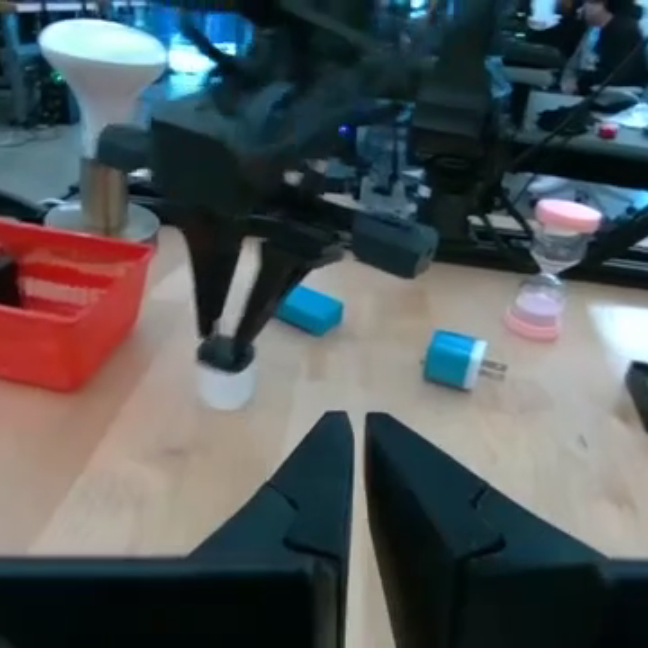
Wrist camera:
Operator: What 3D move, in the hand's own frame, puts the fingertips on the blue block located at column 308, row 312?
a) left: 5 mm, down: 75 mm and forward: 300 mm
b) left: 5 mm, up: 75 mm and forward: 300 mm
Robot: a
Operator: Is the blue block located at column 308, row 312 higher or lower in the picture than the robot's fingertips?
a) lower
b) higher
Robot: b
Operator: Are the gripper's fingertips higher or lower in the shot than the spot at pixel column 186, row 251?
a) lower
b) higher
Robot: a
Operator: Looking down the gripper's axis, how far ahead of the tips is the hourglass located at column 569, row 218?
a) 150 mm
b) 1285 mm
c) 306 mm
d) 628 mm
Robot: c
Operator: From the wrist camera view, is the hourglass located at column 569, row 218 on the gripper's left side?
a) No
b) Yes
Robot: a
